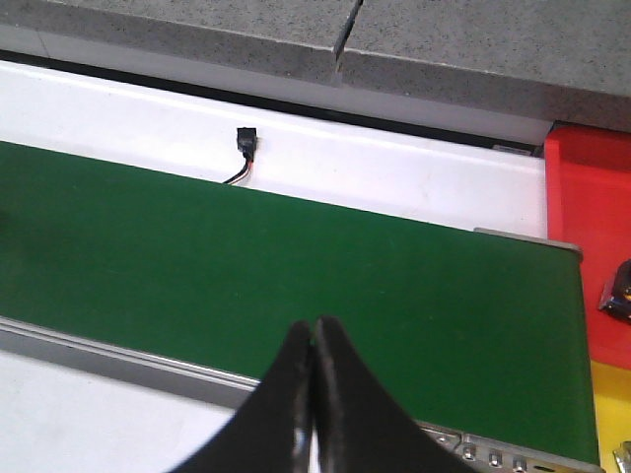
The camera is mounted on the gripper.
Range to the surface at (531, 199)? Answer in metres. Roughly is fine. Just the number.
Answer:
0.48
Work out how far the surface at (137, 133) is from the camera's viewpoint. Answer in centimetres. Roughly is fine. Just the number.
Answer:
53
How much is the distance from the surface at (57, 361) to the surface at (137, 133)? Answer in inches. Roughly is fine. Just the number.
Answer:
10
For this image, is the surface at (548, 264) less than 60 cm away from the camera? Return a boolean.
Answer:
true
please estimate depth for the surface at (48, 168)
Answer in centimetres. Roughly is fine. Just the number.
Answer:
40
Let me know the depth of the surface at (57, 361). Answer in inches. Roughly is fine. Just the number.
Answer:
14
